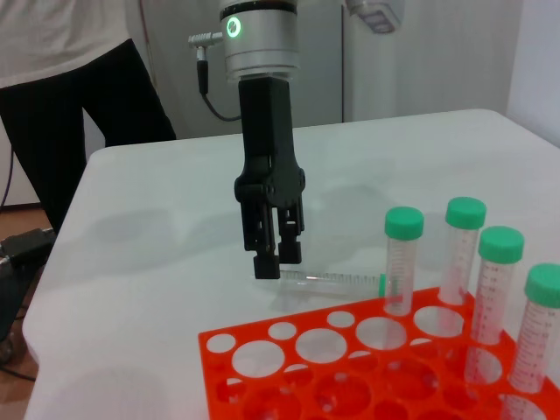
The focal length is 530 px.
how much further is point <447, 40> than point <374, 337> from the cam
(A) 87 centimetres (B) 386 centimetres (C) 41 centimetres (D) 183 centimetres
A
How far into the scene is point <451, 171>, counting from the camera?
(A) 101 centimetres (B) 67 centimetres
B
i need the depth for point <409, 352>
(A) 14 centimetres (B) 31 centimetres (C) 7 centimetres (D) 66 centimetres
B
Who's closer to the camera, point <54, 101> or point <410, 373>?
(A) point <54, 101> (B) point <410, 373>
B
